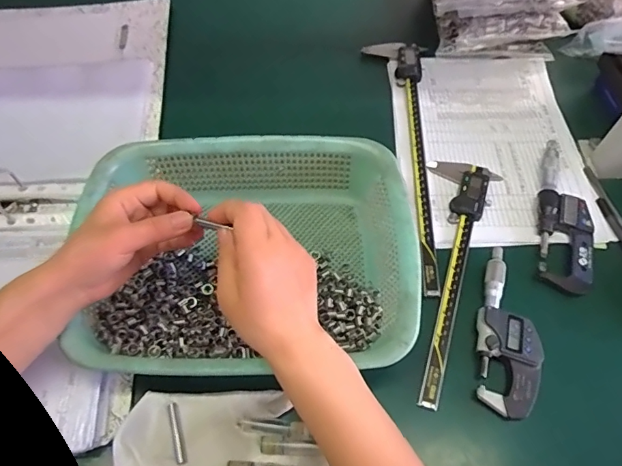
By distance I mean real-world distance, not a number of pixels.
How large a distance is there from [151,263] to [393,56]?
431 millimetres

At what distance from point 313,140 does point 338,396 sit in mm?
241

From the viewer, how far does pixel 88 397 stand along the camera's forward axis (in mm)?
387

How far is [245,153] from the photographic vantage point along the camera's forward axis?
455mm

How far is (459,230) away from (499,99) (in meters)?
0.224

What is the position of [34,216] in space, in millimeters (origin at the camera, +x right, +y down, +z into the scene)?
(-284, -17, 467)

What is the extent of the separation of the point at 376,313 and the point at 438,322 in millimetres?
65

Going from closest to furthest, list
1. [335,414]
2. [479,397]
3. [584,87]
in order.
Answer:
[335,414]
[479,397]
[584,87]

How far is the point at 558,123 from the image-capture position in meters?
0.574

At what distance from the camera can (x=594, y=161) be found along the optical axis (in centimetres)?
52.7

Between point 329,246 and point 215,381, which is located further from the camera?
point 329,246

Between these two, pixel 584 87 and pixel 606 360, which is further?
pixel 584 87

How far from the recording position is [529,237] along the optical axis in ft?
1.601

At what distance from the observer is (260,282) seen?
32.4 centimetres

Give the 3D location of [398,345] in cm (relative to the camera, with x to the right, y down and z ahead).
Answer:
(7.0, 9.0, 36.1)

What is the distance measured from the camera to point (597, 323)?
48.9 cm

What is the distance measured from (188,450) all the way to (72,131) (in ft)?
1.339

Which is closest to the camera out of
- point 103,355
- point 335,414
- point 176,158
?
point 335,414

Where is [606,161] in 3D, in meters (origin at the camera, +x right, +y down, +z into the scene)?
(0.333, -0.080, 0.513)

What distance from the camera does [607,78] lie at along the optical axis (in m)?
0.589

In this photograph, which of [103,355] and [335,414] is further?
[103,355]

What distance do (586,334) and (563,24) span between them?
0.397 metres

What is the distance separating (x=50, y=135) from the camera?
56.0cm
